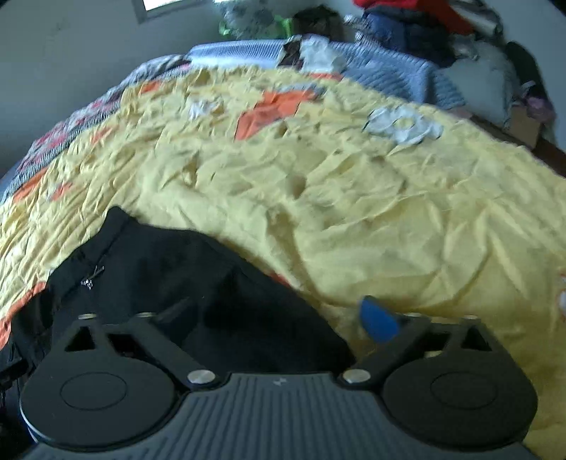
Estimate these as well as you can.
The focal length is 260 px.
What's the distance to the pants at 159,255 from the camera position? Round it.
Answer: 7 in
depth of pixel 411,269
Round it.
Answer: 6 in
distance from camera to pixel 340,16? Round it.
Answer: 69 in
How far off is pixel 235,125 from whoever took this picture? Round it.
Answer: 13 in
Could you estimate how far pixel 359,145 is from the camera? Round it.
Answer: 10 in
